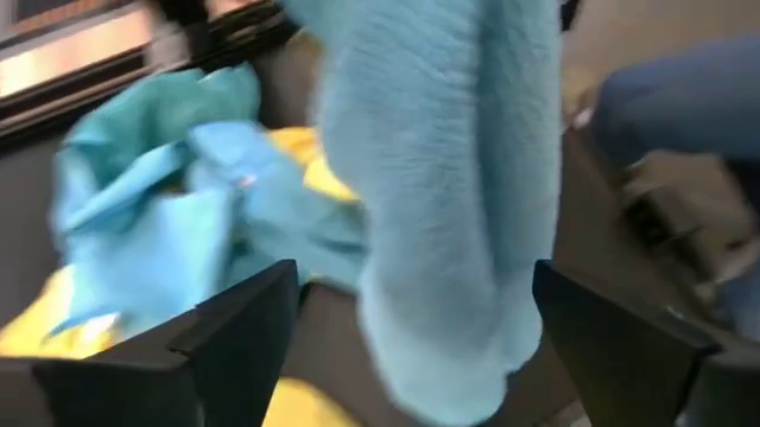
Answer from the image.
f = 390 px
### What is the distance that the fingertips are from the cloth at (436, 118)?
5 centimetres

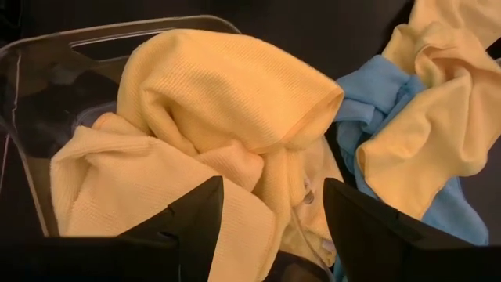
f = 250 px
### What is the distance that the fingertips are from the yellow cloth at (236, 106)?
8 centimetres

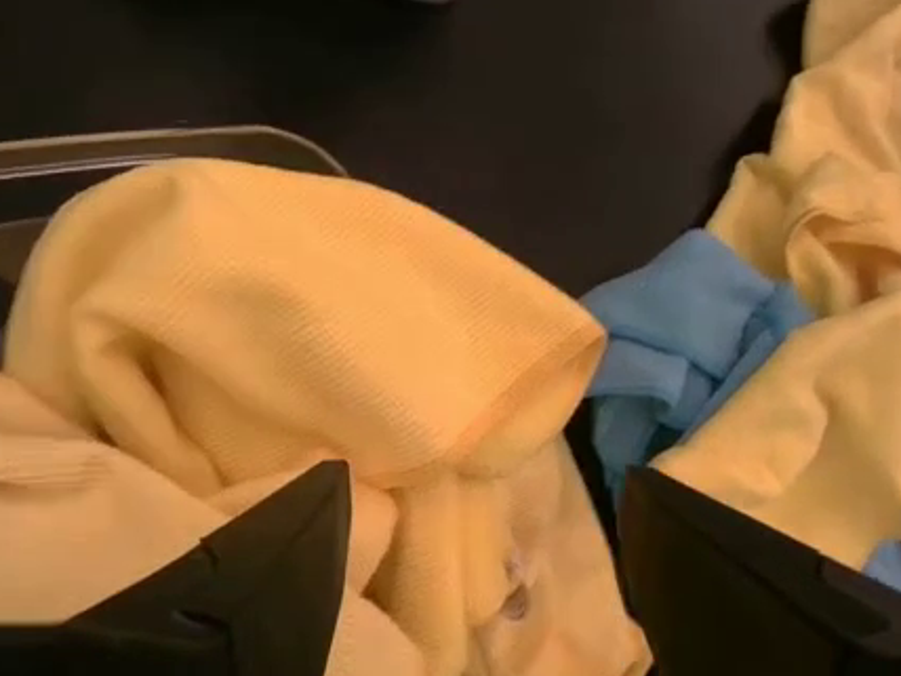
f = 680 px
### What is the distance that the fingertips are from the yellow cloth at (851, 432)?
30 centimetres

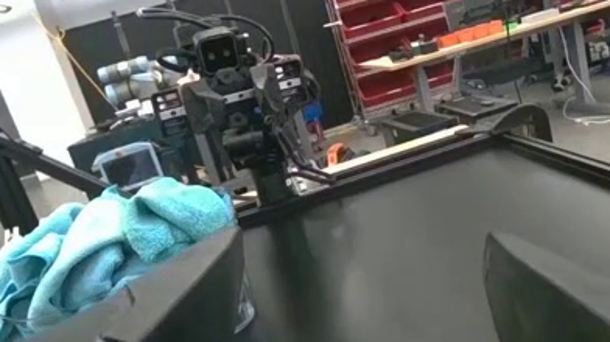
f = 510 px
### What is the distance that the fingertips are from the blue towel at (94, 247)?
39 centimetres

